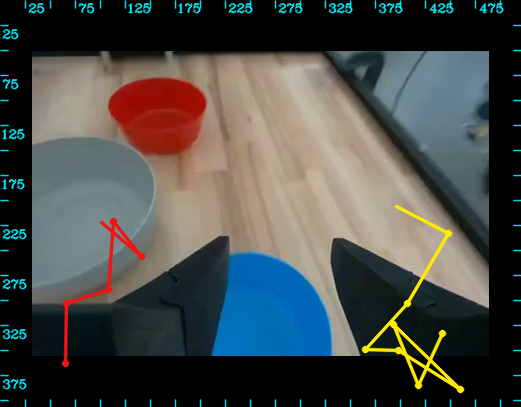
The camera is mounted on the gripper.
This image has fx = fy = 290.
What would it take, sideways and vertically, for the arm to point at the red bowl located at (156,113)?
6.2 inches to the left, 1.0 inches up
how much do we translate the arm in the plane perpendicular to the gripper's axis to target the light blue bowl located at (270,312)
0.0 inches to the left, 4.9 inches down
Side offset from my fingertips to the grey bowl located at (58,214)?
8.4 inches to the left
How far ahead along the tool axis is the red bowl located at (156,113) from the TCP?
13.0 inches
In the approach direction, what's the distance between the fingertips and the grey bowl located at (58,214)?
6.6 inches
